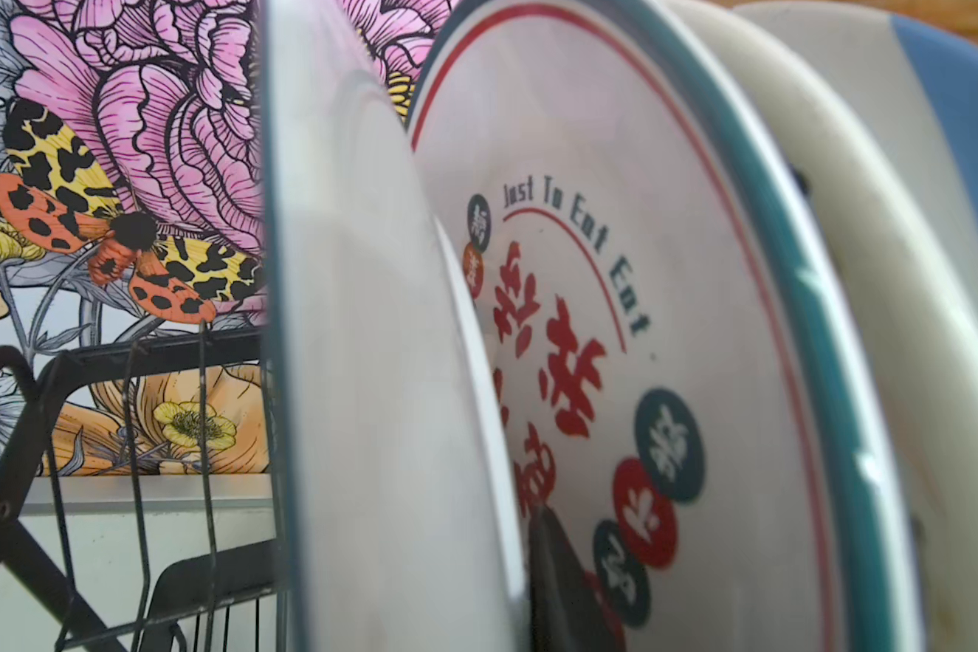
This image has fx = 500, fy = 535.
Robot, is the dish rack seen at (174, 595) under 0.6 meters from your finger tips? True or false? true
